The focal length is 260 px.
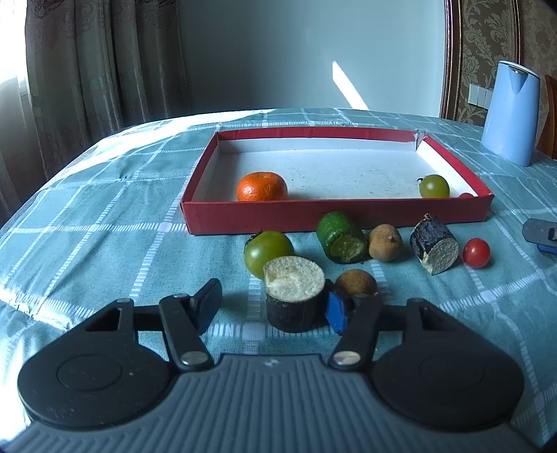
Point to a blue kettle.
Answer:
[512, 112]

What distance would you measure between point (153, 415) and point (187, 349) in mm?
26

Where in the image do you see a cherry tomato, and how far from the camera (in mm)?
[476, 253], 160 mm

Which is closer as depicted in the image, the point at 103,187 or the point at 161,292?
the point at 161,292

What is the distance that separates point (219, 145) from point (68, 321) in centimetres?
28.8

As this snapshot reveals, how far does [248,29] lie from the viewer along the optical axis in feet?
3.08

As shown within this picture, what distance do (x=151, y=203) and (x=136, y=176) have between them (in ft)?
0.30

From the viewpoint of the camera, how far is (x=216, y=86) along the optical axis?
113.1 cm

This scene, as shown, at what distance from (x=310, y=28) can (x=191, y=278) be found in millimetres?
1138

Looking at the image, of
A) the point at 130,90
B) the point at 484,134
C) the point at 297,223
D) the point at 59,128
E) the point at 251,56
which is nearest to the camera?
the point at 297,223

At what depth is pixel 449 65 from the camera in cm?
71.1

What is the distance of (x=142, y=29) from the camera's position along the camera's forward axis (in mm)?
798

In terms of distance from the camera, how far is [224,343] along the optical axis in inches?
5.37

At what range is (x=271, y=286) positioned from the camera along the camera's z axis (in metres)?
0.13

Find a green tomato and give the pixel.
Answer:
(434, 186)

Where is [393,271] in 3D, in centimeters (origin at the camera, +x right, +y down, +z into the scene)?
(9.1, 3.8, 17.7)

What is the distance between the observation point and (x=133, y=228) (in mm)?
229

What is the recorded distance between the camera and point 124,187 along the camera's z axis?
0.978ft

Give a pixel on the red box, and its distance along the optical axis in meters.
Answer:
(301,214), 0.201 meters

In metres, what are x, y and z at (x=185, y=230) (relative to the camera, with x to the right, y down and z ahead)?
(-0.078, 0.009, 0.226)

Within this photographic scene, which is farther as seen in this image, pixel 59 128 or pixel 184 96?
pixel 184 96

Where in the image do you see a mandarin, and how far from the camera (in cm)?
(263,187), 21.6 cm
